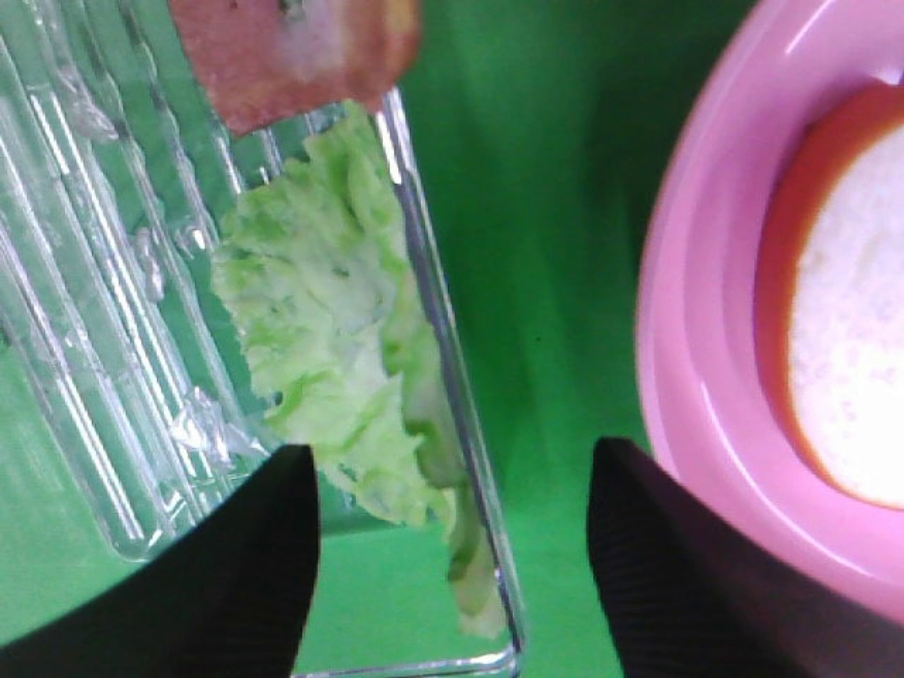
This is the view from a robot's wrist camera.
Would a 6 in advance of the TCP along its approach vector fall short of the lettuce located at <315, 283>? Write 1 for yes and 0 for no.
0
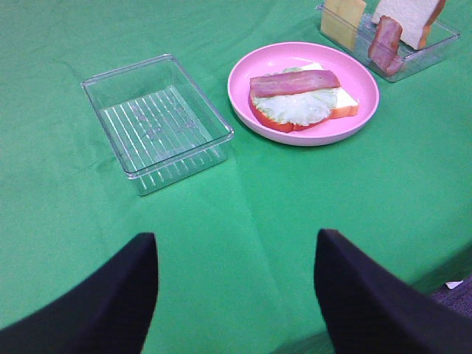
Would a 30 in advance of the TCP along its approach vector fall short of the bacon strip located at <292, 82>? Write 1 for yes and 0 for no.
0
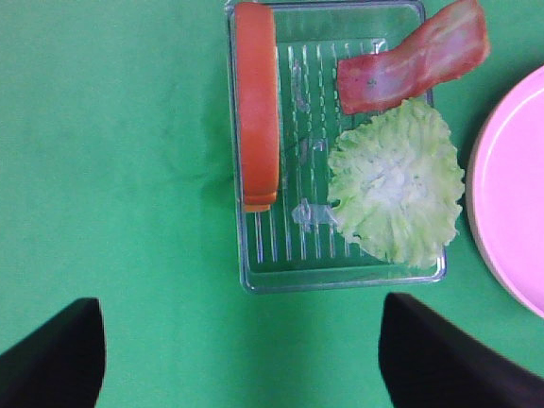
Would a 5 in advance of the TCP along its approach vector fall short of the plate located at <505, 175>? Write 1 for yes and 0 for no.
1
